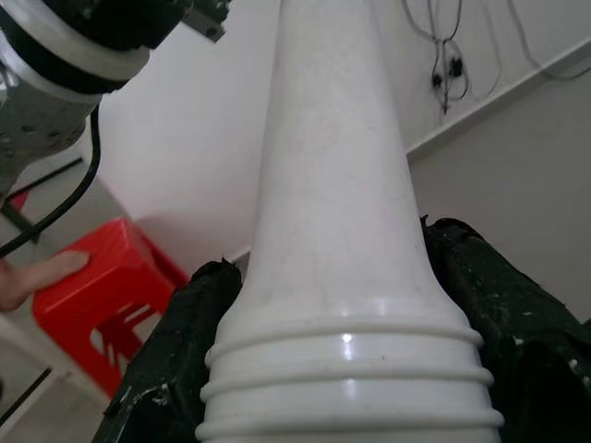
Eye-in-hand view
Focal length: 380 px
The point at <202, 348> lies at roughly 0.07 metres from the camera.
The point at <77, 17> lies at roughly 0.15 metres from the camera.
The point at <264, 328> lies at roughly 0.06 metres from the camera.
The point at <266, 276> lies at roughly 0.06 metres from the camera.
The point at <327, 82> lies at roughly 0.08 metres from the camera.
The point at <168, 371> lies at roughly 0.06 metres from the camera.
